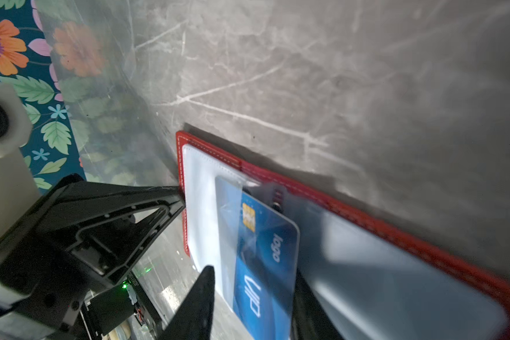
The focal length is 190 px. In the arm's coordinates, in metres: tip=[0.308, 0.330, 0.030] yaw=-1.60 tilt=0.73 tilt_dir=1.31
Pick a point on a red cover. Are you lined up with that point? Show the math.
Red cover: at (347, 212)
Where the gripper would land if lowered straight down: (250, 271)
Offset right in the image: about 0.035 m
Offset up in the image: about 0.039 m
Image right, in the arm's axes = (cos(yaw), sin(yaw)) = (cos(-1.60), sin(-1.60)) = (-0.029, -1.000)
Image up, in the arm's axes = (-sin(yaw), cos(yaw)) = (1.000, -0.029)
Move = offset right * image right + offset up * image up = 0.035 * (-0.029, -1.000) + 0.039 * (1.000, -0.029) = (0.038, -0.036) m
Target = tip + move = (0.308, 0.330) + (0.038, -0.036) = (0.346, 0.294) m
Distance to move = sqrt(0.038^2 + (-0.036)^2) = 0.052 m
Lined up (within 0.02 m)? 0.052 >= 0.02, so no
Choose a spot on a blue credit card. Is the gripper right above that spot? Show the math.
Blue credit card: at (268, 237)
Where the gripper would land if lowered straight down: (250, 271)
Offset right in the image: about 0.008 m
Offset up in the image: about 0.022 m
Image right, in the arm's axes = (cos(yaw), sin(yaw)) = (cos(-1.60), sin(-1.60)) = (-0.029, -1.000)
Image up, in the arm's axes = (-sin(yaw), cos(yaw)) = (1.000, -0.029)
Move = offset right * image right + offset up * image up = 0.008 * (-0.029, -1.000) + 0.022 * (1.000, -0.029) = (0.022, -0.009) m
Target = tip + move = (0.308, 0.330) + (0.022, -0.009) = (0.330, 0.321) m
Distance to move = sqrt(0.022^2 + (-0.009)^2) = 0.024 m
Lined up (within 0.02 m)? 0.024 >= 0.02, so no
